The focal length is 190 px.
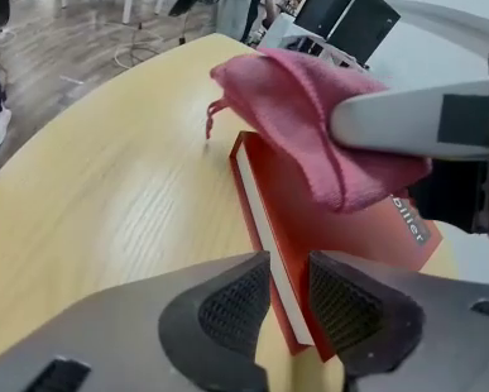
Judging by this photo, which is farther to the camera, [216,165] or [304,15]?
[304,15]

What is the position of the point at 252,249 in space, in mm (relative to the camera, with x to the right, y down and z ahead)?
(5, 41, 148)

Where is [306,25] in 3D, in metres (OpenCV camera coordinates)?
(0.302, -0.931, 0.752)

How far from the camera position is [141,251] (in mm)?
124

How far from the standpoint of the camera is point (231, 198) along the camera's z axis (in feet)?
0.543

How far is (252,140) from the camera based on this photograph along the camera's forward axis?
156 millimetres

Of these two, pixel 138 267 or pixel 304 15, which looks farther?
pixel 304 15

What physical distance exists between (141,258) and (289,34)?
149.2cm

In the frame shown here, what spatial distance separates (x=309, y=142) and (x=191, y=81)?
21.7 cm

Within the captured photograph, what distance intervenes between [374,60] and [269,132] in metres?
2.010

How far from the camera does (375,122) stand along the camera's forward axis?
2.50 inches

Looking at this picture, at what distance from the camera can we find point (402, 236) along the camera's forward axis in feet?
0.511

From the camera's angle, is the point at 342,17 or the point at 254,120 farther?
the point at 342,17

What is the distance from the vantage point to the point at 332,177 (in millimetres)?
83

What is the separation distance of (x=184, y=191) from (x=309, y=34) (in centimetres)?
135.1

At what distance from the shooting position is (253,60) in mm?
104

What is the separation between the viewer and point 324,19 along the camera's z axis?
30.01 inches

